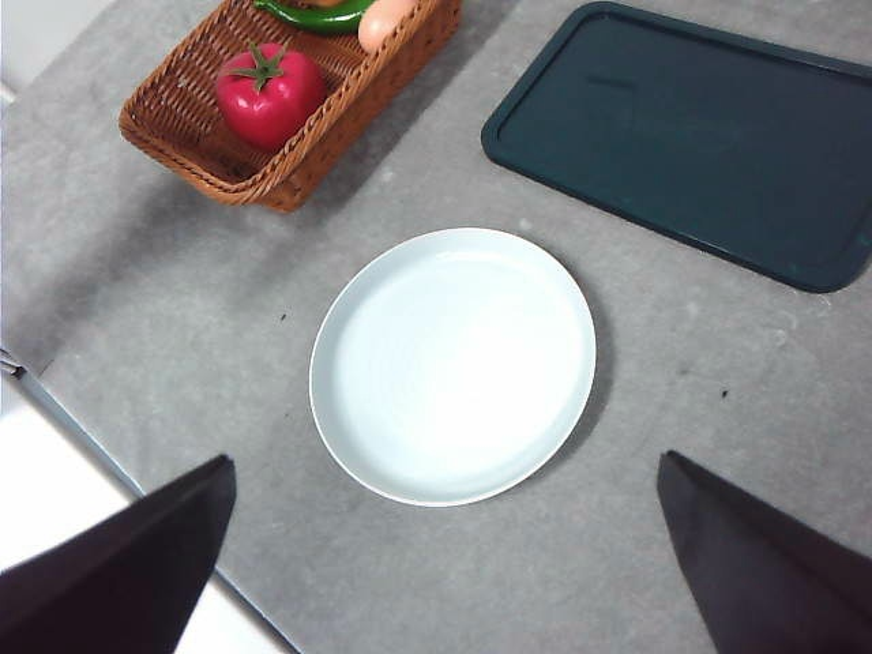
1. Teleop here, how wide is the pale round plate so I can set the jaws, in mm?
186
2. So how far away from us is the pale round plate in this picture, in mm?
397
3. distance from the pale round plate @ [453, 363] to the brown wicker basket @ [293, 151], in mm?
190
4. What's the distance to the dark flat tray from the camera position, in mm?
416
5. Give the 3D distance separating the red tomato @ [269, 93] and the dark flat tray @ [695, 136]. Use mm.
307
